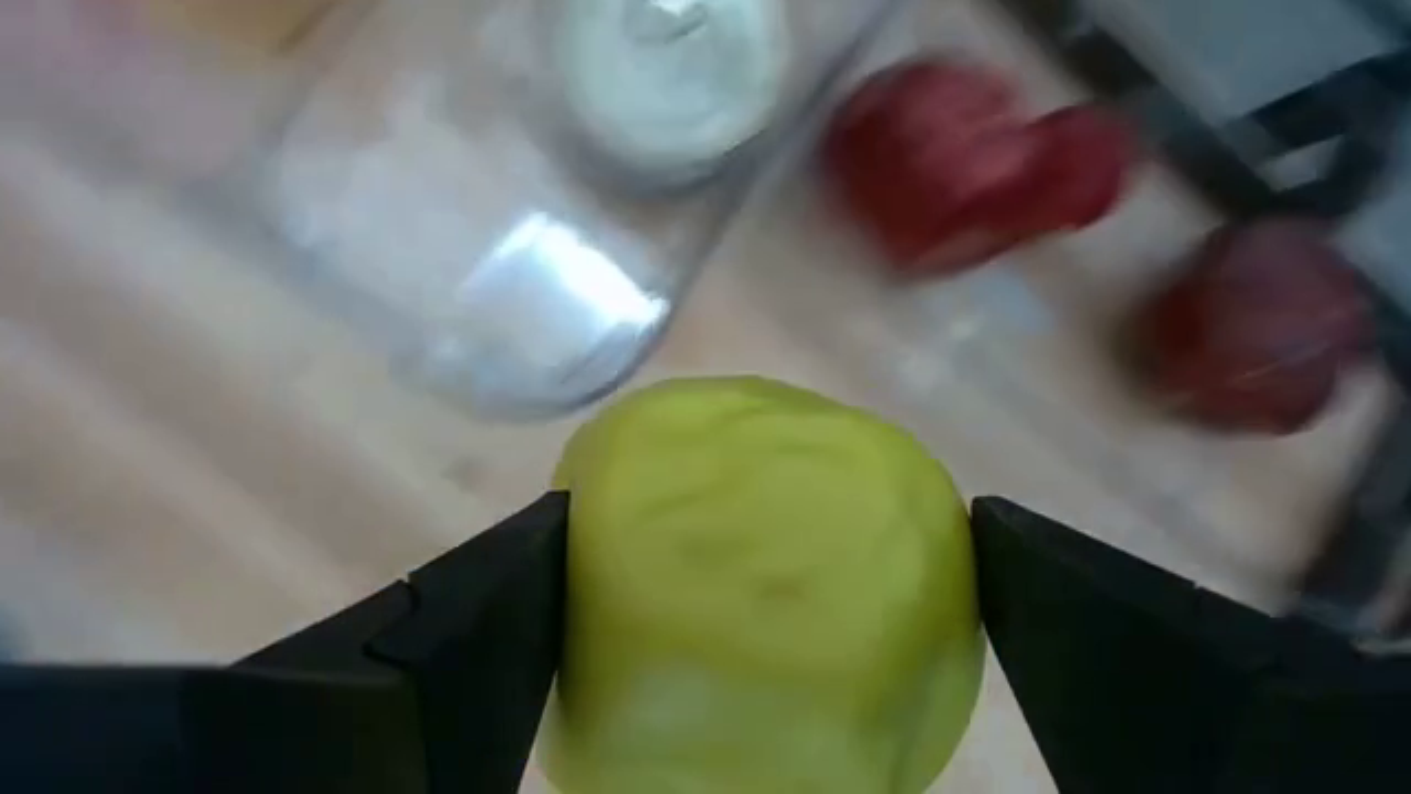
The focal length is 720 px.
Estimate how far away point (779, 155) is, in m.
0.296
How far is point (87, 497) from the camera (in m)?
0.244
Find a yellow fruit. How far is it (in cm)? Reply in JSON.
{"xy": [777, 647], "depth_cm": 8.2}
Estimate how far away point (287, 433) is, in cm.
25.6
